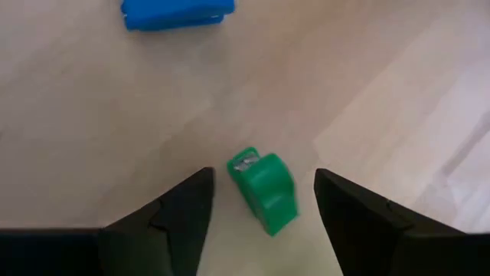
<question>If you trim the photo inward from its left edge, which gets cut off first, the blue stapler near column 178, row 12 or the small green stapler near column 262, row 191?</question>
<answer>The blue stapler</answer>
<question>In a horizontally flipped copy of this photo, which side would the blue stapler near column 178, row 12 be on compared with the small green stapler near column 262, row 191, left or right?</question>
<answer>Right</answer>
